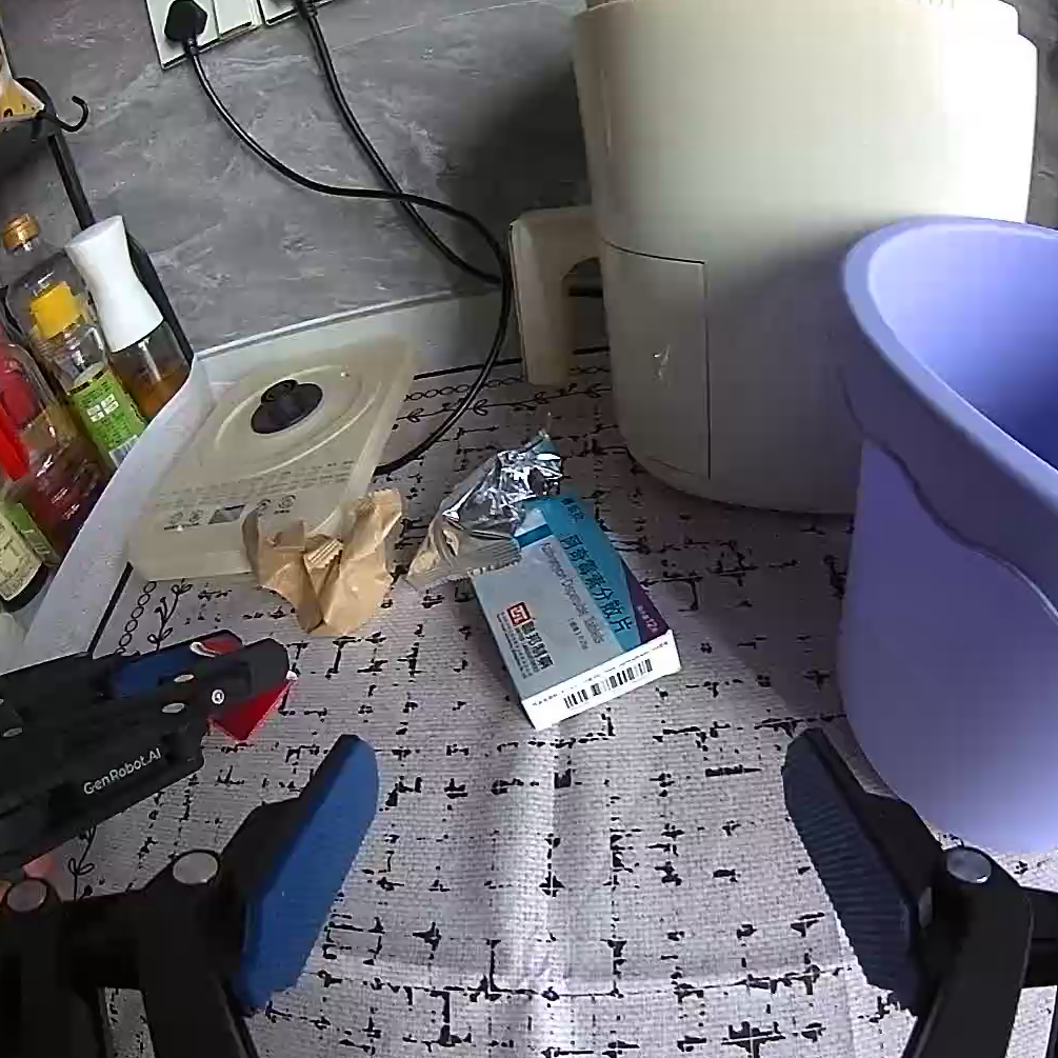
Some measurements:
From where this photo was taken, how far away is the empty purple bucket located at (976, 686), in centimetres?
13.5 cm
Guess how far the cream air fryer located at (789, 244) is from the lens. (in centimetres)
20.9 cm
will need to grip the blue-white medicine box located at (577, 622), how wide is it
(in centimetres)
6.1 cm
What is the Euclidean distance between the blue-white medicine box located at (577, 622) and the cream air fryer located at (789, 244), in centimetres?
16.8 cm
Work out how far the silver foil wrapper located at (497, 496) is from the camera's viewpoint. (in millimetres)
294 mm
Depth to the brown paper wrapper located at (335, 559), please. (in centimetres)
29.4 cm
